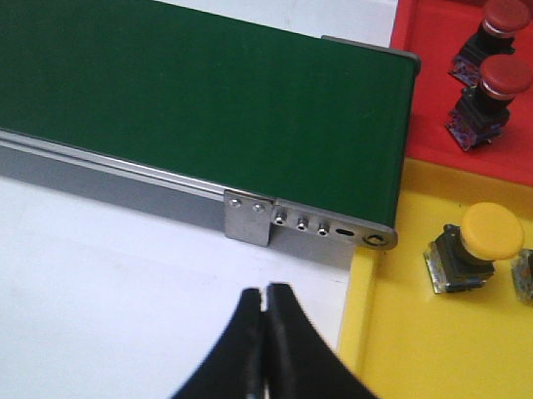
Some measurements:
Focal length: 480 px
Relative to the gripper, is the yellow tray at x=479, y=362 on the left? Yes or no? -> No
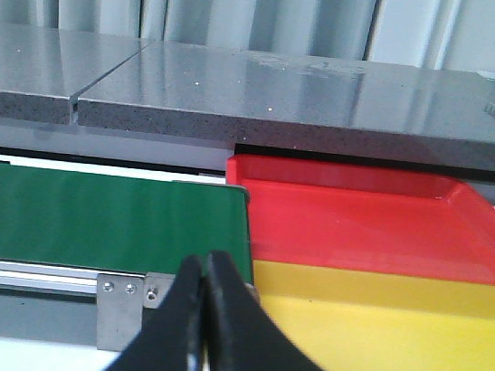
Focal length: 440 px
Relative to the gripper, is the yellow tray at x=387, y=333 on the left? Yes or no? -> No
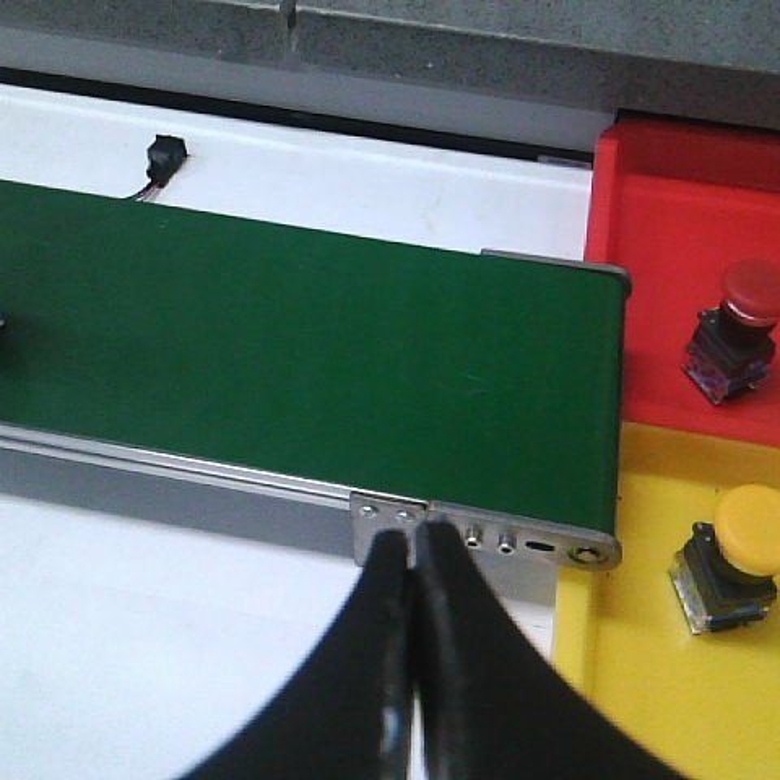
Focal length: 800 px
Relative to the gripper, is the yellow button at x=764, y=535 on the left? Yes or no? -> No
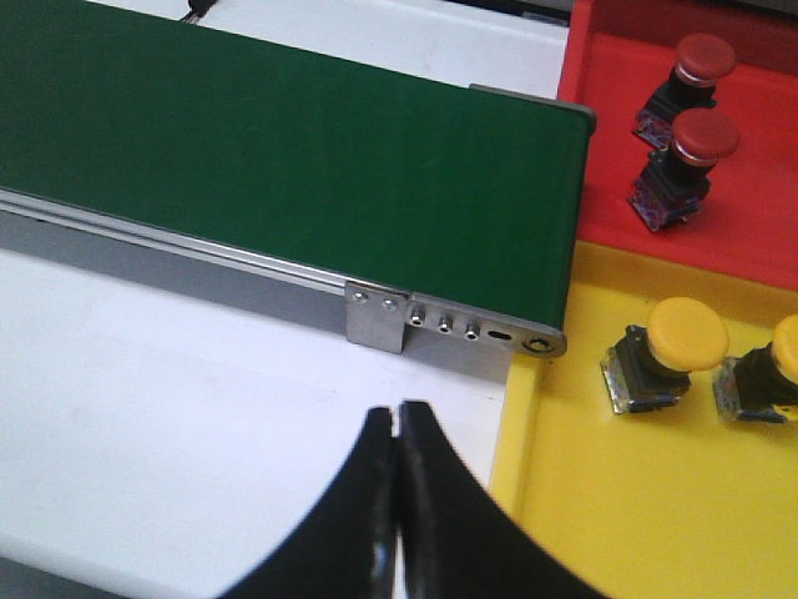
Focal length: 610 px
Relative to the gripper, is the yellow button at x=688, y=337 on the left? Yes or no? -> No
